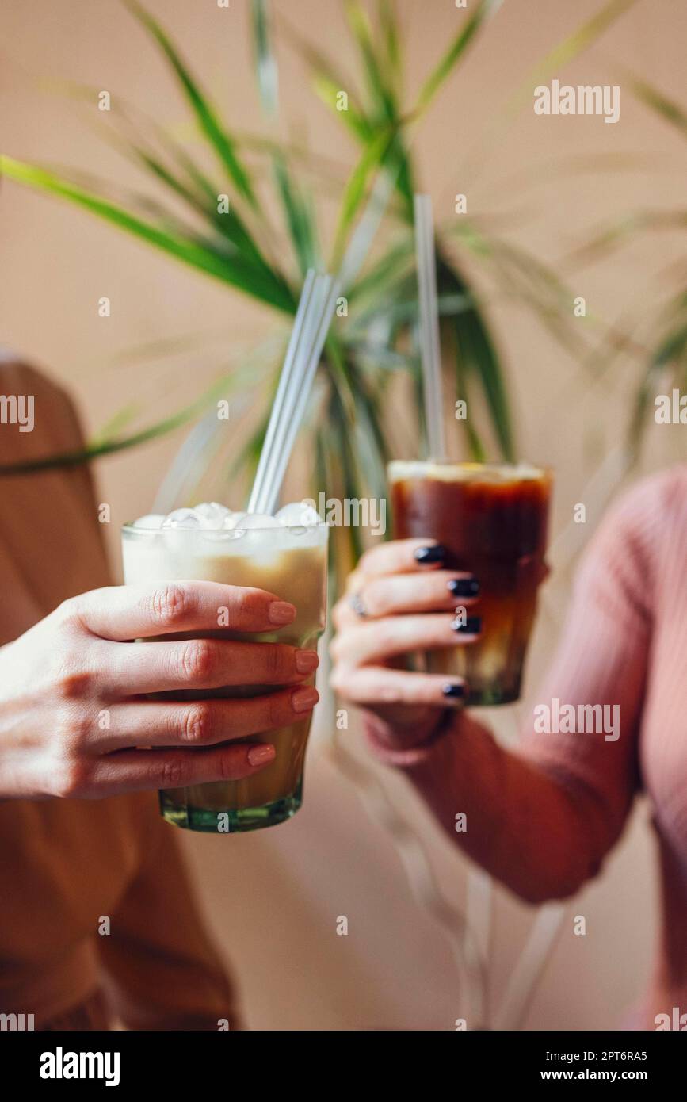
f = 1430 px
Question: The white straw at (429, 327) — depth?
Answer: About 69.0 centimeters

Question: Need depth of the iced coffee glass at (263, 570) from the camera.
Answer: About 54.3 centimeters

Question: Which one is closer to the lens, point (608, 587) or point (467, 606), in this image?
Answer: Point (467, 606)

